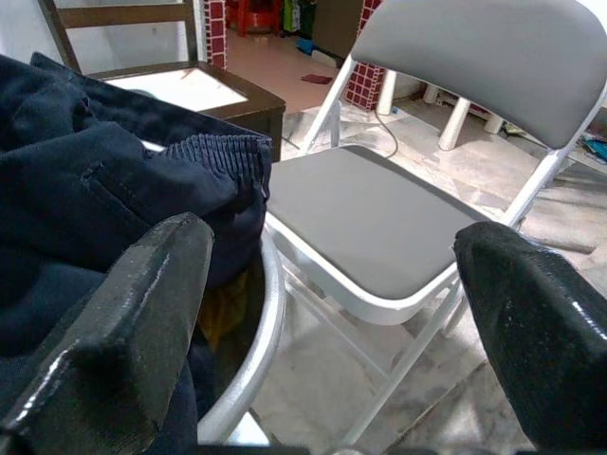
Q1. If you measured from the camera, would pixel (387, 186) or pixel (374, 288) be closer?
A1. pixel (374, 288)

Q2. Determine whether pixel (179, 263) is positioned farther from the camera than pixel (263, 184).
A2. no

Q3. Is pixel (46, 252) farther from the camera than pixel (336, 255)?
A3. no

Q4. does pixel (569, 30) exceed 800 millimetres in distance from the camera
A4. no

Q5. What's the distance between pixel (569, 30) and pixel (46, 252) (mm)?
A5. around 666 millimetres

